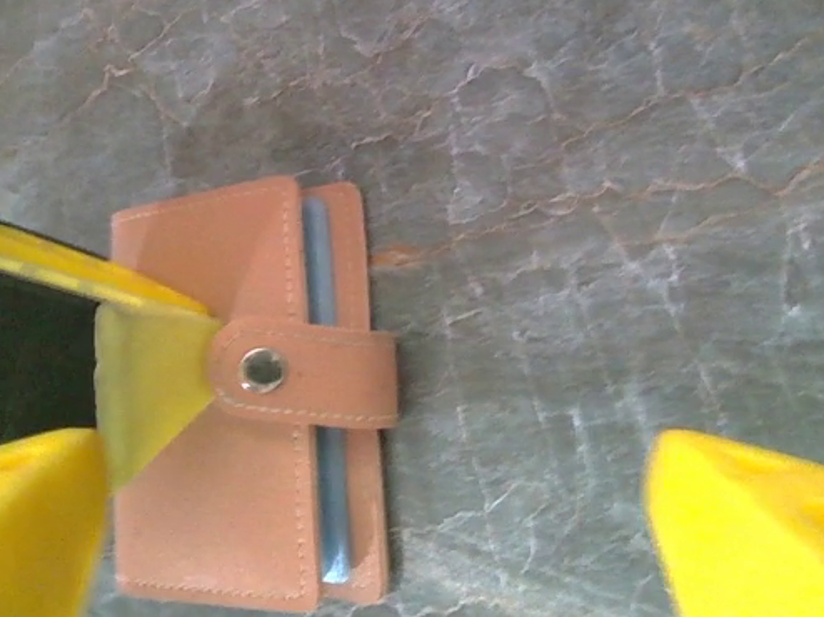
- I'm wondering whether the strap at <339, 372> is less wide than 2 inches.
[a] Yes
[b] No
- a
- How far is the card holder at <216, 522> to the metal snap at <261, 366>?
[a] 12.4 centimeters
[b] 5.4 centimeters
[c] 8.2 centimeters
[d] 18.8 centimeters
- b
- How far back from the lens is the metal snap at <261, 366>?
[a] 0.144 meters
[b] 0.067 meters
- a
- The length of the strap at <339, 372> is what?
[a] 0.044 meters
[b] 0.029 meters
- a
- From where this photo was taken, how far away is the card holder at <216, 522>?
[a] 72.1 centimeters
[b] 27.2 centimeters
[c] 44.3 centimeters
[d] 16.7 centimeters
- d
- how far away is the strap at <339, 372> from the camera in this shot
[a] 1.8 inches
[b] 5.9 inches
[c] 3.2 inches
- b
